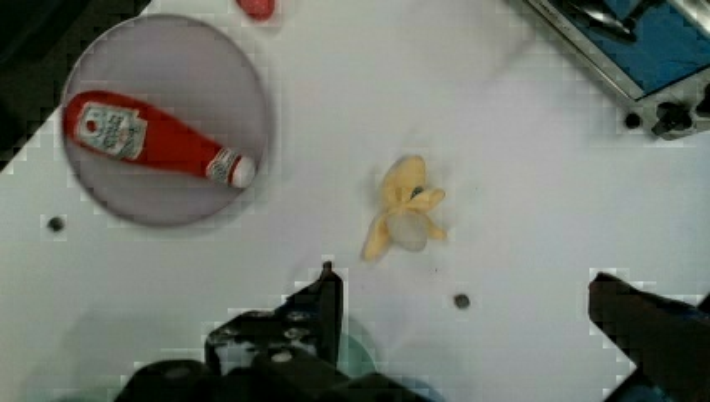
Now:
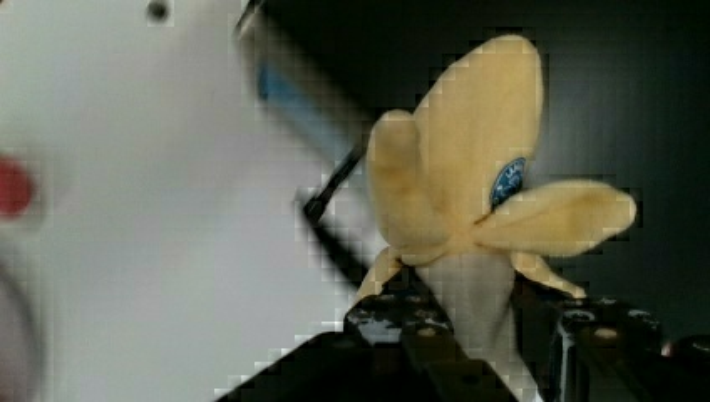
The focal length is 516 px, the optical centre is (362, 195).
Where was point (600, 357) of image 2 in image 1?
on the gripper
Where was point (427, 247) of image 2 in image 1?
moved
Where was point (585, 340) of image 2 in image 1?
on the gripper
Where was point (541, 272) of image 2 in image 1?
moved
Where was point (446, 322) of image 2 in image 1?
on the gripper
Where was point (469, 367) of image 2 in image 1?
on the gripper
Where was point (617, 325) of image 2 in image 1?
on the gripper
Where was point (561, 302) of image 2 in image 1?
on the gripper
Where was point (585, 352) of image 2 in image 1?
on the gripper
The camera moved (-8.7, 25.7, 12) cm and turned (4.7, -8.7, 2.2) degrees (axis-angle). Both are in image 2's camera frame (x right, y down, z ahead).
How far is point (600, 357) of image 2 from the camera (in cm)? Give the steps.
In image 1: it moves with the camera, so can't triangulate
Depth by eye ≈ 10.8 cm
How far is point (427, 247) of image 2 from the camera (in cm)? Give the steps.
In image 1: it moved, so can't triangulate
Depth by eye ≈ 16.5 cm
